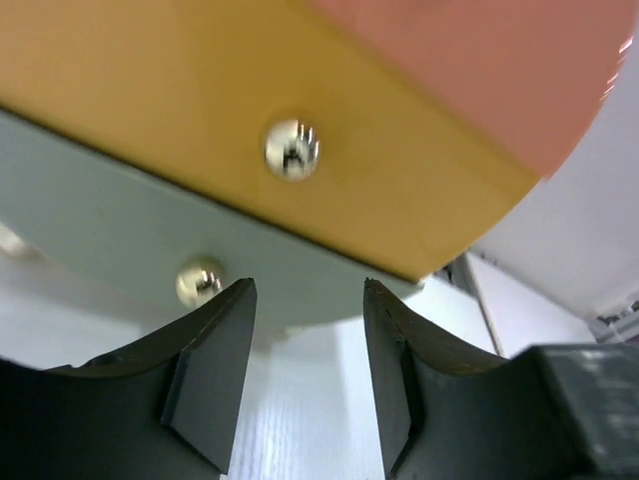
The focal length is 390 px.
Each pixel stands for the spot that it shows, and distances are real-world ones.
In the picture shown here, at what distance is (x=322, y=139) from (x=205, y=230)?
0.063 m

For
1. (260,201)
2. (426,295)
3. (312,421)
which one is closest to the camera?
(260,201)

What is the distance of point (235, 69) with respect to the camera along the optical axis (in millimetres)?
123

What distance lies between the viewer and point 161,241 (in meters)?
0.166

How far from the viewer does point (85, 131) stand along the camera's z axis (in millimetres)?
132

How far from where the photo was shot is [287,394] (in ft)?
0.750

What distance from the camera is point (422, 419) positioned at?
0.063 meters

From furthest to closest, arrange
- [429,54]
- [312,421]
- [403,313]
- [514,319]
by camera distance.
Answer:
1. [514,319]
2. [312,421]
3. [429,54]
4. [403,313]

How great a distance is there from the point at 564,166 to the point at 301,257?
0.421 meters

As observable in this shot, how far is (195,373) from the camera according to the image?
8.3 cm

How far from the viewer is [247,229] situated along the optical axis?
0.164 metres

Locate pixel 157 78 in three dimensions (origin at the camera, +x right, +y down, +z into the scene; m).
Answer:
(-0.053, -0.051, 0.123)

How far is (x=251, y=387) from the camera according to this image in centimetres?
21.8

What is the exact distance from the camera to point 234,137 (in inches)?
5.44

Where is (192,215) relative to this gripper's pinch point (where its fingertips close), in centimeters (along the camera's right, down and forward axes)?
(-4.6, -2.9, 0.9)

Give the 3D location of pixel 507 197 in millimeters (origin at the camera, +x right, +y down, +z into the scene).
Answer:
(80, -19, 169)

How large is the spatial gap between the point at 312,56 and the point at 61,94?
81mm

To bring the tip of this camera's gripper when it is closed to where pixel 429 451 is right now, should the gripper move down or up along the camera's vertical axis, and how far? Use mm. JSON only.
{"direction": "down", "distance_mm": 17}

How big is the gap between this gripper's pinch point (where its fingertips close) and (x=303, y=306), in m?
0.054

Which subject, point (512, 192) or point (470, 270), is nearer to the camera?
point (512, 192)

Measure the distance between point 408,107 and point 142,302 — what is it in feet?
0.561

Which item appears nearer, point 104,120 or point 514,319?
point 104,120

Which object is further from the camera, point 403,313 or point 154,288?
point 154,288

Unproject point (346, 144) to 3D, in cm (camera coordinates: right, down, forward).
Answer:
(0.9, -3.5, 14.4)

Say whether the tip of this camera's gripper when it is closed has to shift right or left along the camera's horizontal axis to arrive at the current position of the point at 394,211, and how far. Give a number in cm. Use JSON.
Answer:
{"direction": "right", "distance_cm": 3.7}

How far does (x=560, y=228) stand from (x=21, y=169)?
57.2 centimetres

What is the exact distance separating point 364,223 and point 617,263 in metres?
0.554
